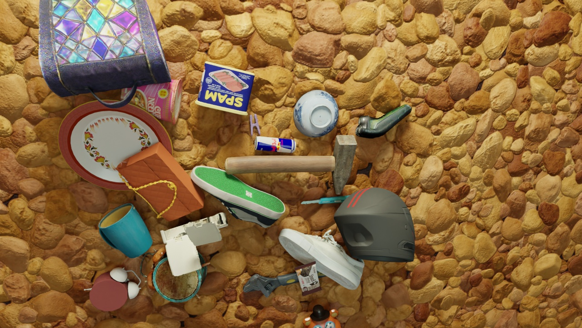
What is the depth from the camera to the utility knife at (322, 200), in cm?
106.5
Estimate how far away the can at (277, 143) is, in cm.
98.3
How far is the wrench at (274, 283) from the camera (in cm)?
109.9
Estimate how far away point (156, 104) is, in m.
0.82
